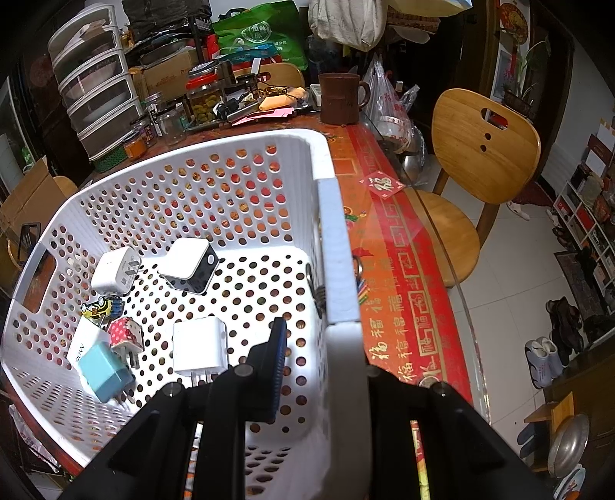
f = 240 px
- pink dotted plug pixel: (125, 339)
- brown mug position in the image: (340, 98)
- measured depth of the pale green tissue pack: not in the image
